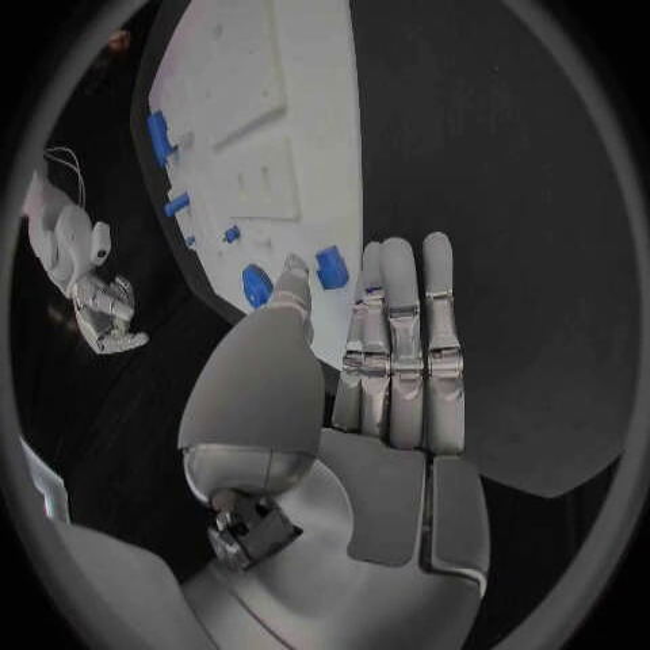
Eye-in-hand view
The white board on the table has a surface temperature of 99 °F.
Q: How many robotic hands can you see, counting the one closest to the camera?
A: You can see two robotic hands.
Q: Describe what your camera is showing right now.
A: A large grey robotic hand reaches over a dark table holding a white board with blue pieces, with another robotic hand off to the left.
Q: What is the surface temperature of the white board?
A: 99 °F
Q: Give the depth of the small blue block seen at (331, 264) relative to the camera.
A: 14.1 cm.
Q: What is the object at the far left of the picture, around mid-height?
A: It is a pale robotic arm ending in a hand.
